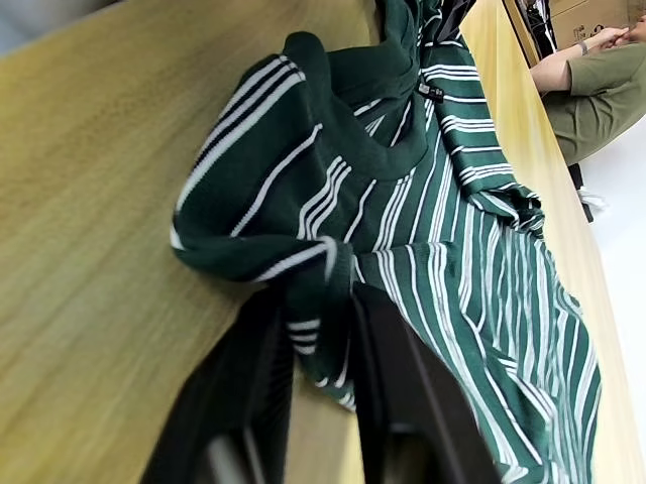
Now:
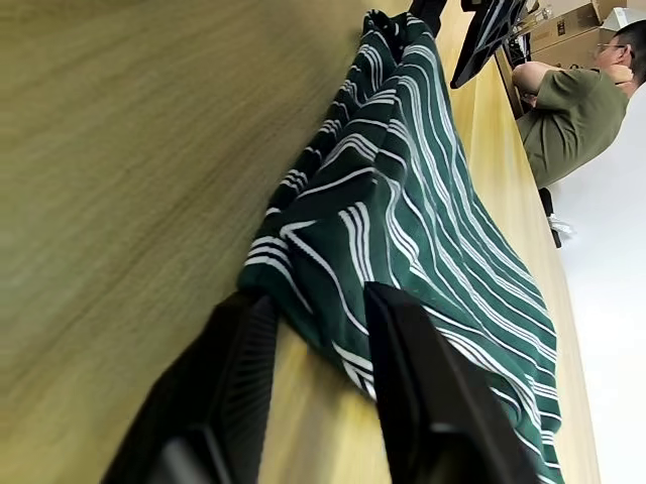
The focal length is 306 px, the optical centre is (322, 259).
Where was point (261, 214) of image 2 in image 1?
moved
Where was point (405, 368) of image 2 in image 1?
on the gripper
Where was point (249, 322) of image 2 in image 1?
on the gripper
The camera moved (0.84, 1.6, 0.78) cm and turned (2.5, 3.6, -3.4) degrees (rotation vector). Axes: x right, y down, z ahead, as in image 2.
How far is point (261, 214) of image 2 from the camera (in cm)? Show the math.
Match in image 1: it moved, so can't triangulate
Depth by eye ≈ 10.4 cm
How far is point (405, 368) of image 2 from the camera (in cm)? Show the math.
Match in image 1: it moves with the camera, so can't triangulate
Depth by eye ≈ 6.1 cm
